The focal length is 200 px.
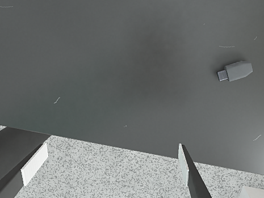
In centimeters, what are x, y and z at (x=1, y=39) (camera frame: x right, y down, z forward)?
(-11.0, -5.0, 17.4)

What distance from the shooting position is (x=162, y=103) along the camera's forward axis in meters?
0.172

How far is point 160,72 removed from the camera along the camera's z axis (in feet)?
0.537

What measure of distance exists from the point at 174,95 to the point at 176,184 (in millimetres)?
1179

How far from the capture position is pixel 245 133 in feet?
0.557

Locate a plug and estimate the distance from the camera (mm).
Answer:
(235, 71), 148 mm

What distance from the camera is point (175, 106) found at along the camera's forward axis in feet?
0.562

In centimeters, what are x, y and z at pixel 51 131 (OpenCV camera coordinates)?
(-7.5, 3.0, 19.6)

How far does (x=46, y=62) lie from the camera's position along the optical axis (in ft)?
0.574

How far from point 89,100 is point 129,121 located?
40mm

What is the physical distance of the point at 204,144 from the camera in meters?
0.179

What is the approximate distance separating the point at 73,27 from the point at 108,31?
2.9 cm

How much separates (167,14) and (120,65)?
0.056 metres

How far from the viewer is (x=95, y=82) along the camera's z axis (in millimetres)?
175

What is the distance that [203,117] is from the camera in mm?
171
